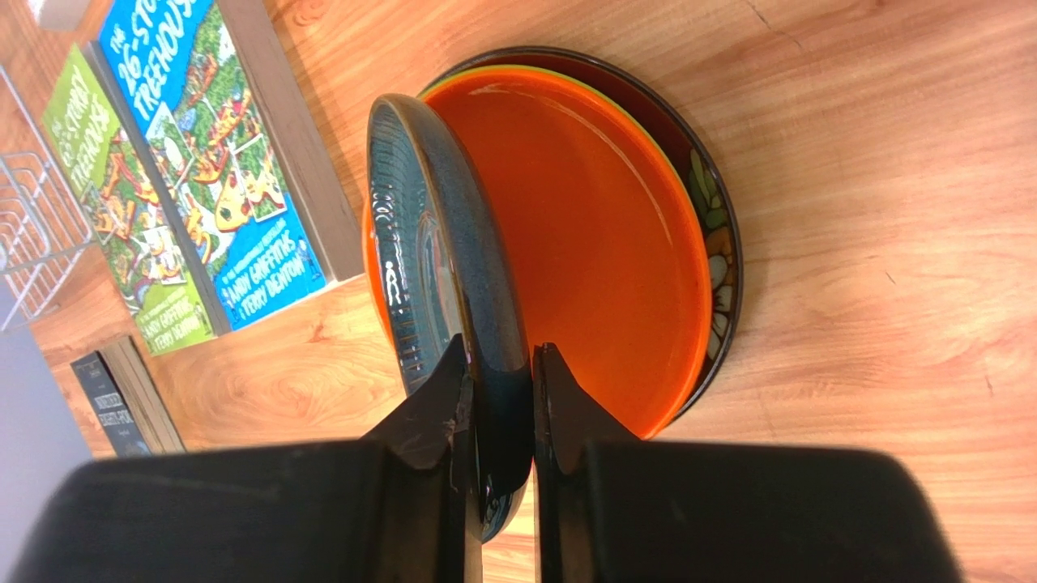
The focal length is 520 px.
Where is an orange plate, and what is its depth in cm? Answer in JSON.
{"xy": [596, 231], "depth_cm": 16.8}
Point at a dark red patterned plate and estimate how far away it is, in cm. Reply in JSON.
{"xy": [718, 244], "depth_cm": 16.1}
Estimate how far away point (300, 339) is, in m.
0.34
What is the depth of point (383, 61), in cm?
23.4
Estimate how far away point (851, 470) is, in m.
0.03
